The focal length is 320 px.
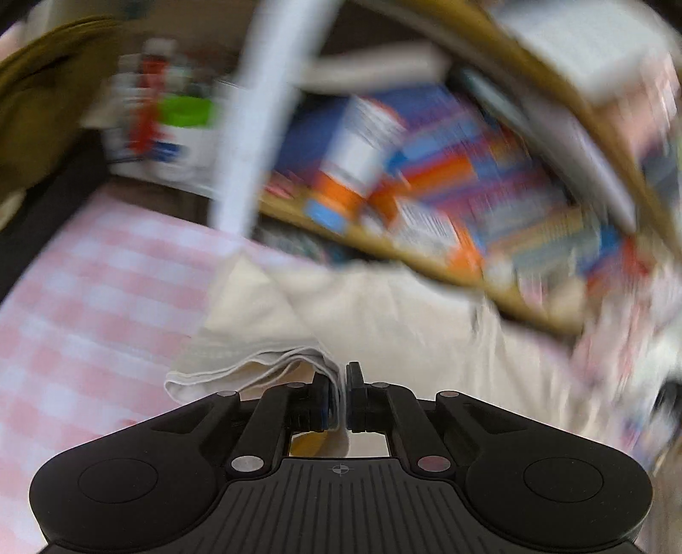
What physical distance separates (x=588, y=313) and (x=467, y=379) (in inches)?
15.44

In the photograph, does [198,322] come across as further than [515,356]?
No

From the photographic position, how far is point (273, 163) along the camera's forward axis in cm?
36.8

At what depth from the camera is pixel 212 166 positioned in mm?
369

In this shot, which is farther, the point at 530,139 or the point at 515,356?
the point at 515,356

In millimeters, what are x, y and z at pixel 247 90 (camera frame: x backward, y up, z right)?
(-241, 187, -87)

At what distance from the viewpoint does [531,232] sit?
1.445 ft

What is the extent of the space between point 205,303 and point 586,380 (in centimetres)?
64.1

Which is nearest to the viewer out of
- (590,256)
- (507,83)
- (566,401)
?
(507,83)

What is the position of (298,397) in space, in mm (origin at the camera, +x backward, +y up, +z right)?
(-101, -35, -14)

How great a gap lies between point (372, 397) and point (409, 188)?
1.145 ft

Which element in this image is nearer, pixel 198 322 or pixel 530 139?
pixel 198 322

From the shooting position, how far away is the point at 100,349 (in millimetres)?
197

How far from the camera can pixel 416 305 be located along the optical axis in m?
0.389

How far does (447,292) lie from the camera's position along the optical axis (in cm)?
42.1

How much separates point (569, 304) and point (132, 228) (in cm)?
68.0

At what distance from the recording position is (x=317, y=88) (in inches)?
10.85

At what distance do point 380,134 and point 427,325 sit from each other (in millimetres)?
226

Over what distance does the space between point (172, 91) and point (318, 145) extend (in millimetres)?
200

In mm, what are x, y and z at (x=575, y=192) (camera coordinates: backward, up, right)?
(-335, 138, 321)

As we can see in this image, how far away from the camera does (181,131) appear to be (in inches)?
12.45

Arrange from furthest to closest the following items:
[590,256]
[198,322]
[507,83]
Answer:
1. [590,256]
2. [507,83]
3. [198,322]

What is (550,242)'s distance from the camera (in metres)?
0.445
